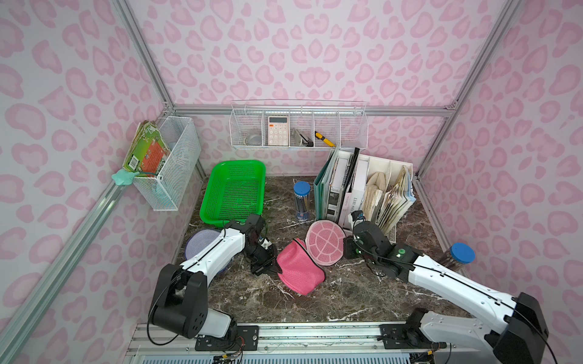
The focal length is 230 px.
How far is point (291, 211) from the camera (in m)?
1.085
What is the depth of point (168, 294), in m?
0.437
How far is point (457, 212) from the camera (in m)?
1.004
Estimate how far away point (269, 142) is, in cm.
97.5
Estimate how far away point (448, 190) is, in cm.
105.8
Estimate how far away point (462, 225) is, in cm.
96.7
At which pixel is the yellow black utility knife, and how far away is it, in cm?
(317, 135), 100.4 cm
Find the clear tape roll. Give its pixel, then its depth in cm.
(252, 139), 94.5 cm
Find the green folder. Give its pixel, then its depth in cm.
(322, 182), 76.4 cm
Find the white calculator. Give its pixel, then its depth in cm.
(277, 127), 96.1 cm
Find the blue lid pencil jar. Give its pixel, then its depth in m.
(302, 189), 0.907 m
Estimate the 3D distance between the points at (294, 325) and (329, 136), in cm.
77.7
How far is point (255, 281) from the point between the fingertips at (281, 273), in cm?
14.2
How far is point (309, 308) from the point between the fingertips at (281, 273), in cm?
16.4
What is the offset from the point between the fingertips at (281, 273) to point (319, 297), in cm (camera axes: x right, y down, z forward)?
13.7, 10.1, 3.8
